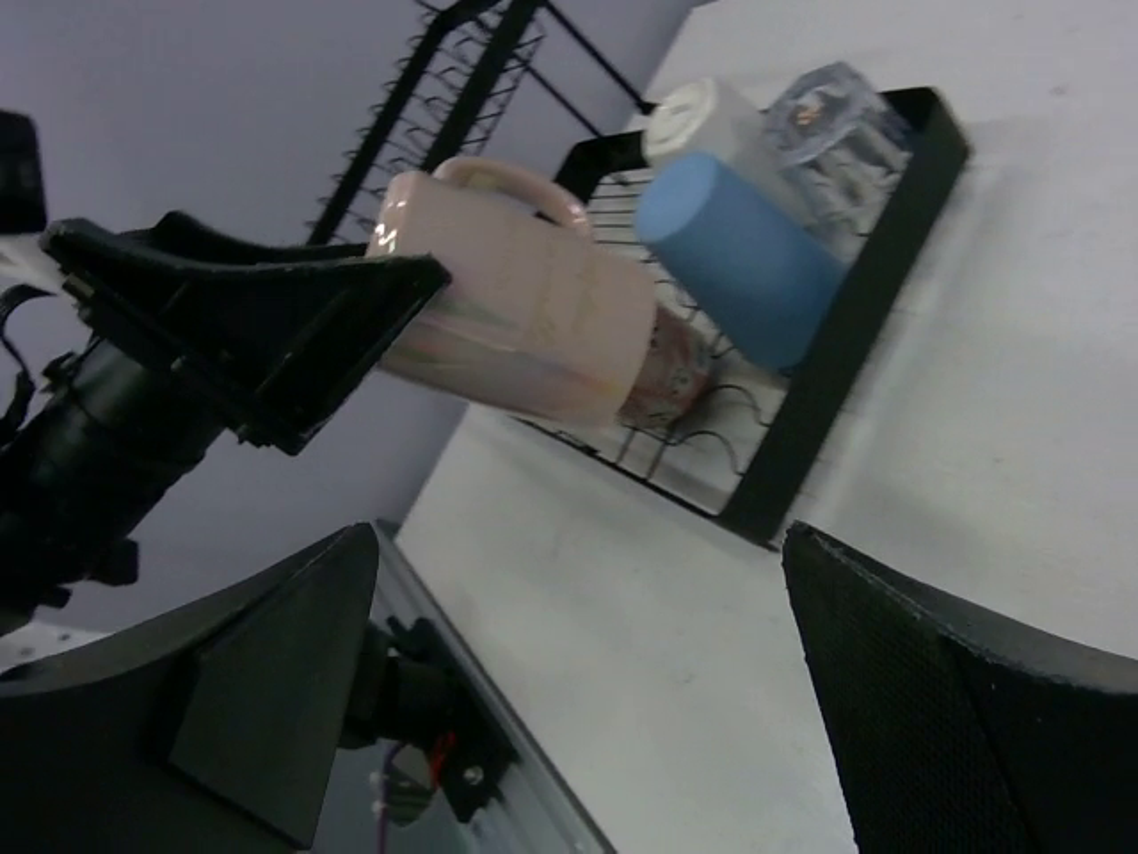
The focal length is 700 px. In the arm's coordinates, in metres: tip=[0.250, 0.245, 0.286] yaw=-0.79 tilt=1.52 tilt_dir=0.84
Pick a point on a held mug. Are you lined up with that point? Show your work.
Held mug: at (525, 303)
Going straight down, the gripper lands at: (1012, 730)
Error right in the image ≈ -0.059 m
Error up in the image ≈ 0.132 m
Image right, in the arm's axes = (cos(yaw), sin(yaw)) = (cos(-0.79), sin(-0.79)) = (0.704, -0.710)
Image up, in the arm's axes = (-sin(yaw), cos(yaw)) = (0.710, 0.704)
Move = error right × image right + error up × image up = -0.059 × (0.704, -0.710) + 0.132 × (0.710, 0.704) = (0.052, 0.135) m
New position = tip + move = (0.250, 0.245) + (0.052, 0.135) = (0.302, 0.380) m
Length of the move = √(0.052² + 0.135²) = 0.145 m
Lined up (within 0.02 m)? 0.145 ≥ 0.02, so no
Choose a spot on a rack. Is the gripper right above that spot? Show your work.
Rack: at (854, 338)
Going straight down, the gripper lands at: (1012, 730)
Error right in the image ≈ -0.003 m
Error up in the image ≈ 0.206 m
Image right, in the arm's axes = (cos(yaw), sin(yaw)) = (cos(-0.79), sin(-0.79)) = (0.704, -0.710)
Image up, in the arm's axes = (-sin(yaw), cos(yaw)) = (0.710, 0.704)
Move = error right × image right + error up × image up = -0.003 × (0.704, -0.710) + 0.206 × (0.710, 0.704) = (0.144, 0.147) m
New position = tip + move = (0.250, 0.245) + (0.144, 0.147) = (0.394, 0.392) m
Length of the move = √(0.144² + 0.147²) = 0.206 m
Lined up (within 0.02 m)? 0.206 ≥ 0.02, so no
